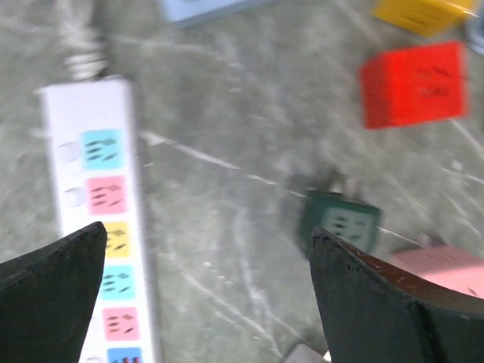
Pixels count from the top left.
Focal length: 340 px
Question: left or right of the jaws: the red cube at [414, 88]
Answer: Confirmed: right.

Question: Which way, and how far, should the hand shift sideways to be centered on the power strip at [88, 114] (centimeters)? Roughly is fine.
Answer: Maybe 11 cm to the left.

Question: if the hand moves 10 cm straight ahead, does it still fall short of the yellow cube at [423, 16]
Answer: yes

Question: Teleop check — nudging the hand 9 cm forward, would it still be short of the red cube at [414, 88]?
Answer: yes

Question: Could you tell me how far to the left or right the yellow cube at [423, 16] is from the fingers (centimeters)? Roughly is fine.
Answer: 17 cm to the right, approximately.

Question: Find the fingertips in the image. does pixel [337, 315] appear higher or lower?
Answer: Pixel [337, 315] is lower in the image.

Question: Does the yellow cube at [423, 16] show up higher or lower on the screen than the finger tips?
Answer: The yellow cube at [423, 16] is higher in the photo.

